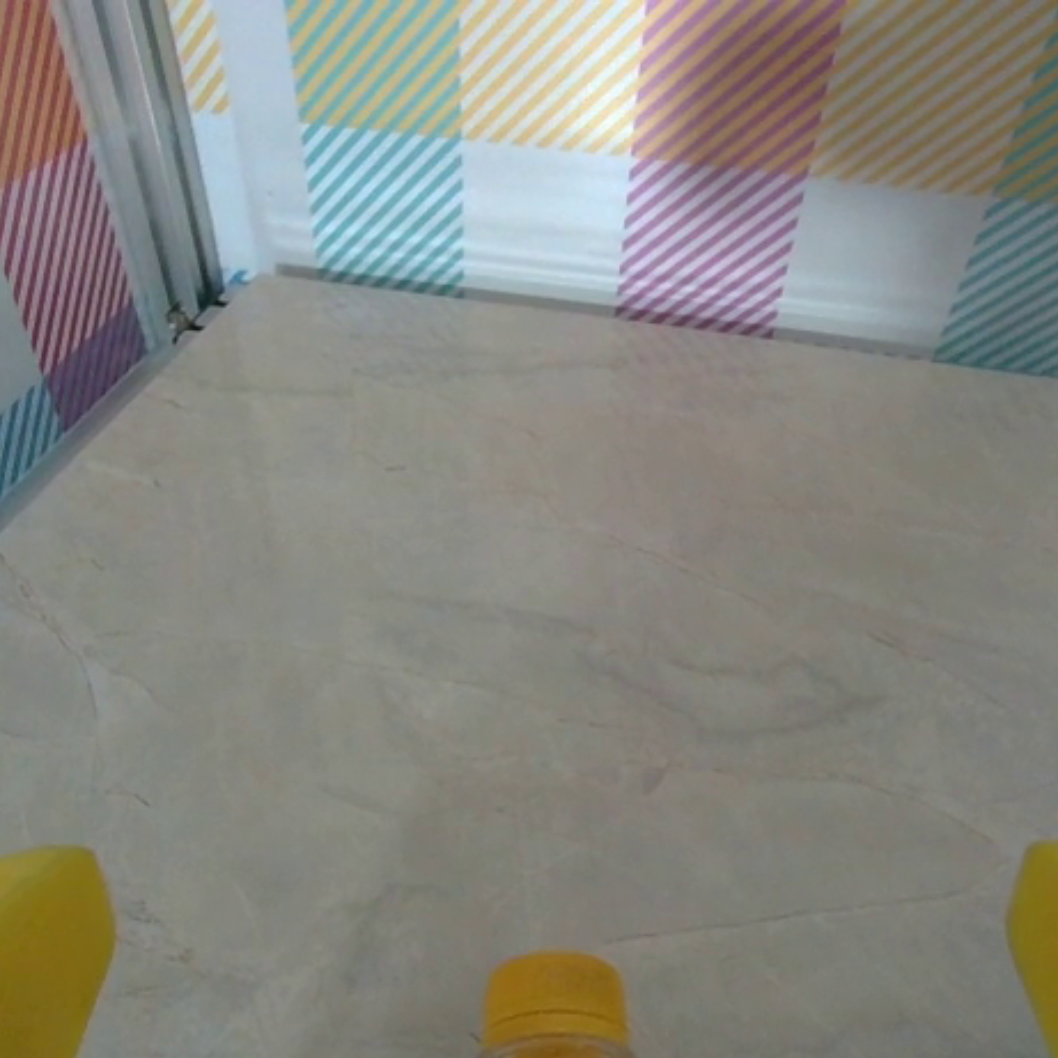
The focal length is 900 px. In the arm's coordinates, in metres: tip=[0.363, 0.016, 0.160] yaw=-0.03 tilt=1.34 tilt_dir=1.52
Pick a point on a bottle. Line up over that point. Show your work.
Bottle: at (556, 1038)
Spot straight below the gripper: below the picture
Error right in the picture ≈ 0.006 m
Error up in the picture ≈ 0.025 m
Picture right, in the arm's axes = (cos(yaw), sin(yaw)) = (cos(-0.03), sin(-0.03)) = (1.000, -0.030)
Picture up, in the arm's axes = (-sin(yaw), cos(yaw)) = (0.030, 1.000)
Move = error right × picture right + error up × picture up = 0.006 × (1.000, -0.030) + 0.025 × (0.030, 1.000) = (0.007, 0.025) m
New position = tip + move = (0.363, 0.016) + (0.007, 0.025) = (0.370, 0.041) m
Length of the move = √(0.007² + 0.025²) = 0.026 m
Lined up already (within 0.02 m)? 0.026 ≥ 0.02, so no
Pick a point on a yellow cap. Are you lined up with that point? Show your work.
Yellow cap: at (542, 992)
Spot straight below the gripper: below the picture
Error right in the picture ≈ 0.004 m
Error up in the picture ≈ 0.033 m
Picture right, in the arm's axes = (cos(yaw), sin(yaw)) = (cos(-0.03), sin(-0.03)) = (1.000, -0.030)
Picture up, in the arm's axes = (-sin(yaw), cos(yaw)) = (0.030, 1.000)
Move = error right × picture right + error up × picture up = 0.004 × (1.000, -0.030) + 0.033 × (0.030, 1.000) = (0.005, 0.033) m
New position = tip + move = (0.363, 0.016) + (0.005, 0.033) = (0.368, 0.049) m
Length of the move = √(0.005² + 0.033²) = 0.033 m
Lined up (within 0.02 m)? 0.033 ≥ 0.02, so no
